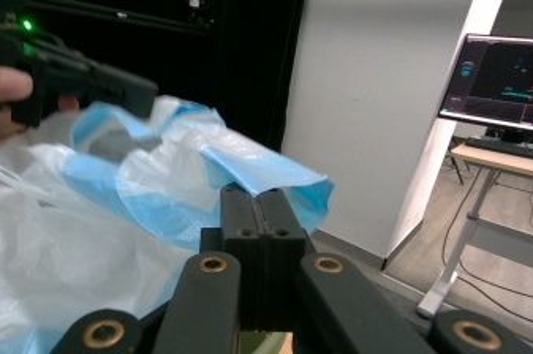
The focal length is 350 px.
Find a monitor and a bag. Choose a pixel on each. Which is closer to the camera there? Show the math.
Monitor: at (500, 90), depth ≈ 143.1 cm
Bag: at (78, 199), depth ≈ 15.7 cm
Comparison: 15.7 < 143.1
Closer: bag
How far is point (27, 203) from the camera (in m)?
0.157
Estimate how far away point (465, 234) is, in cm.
161.4
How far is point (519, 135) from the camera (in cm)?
149.6
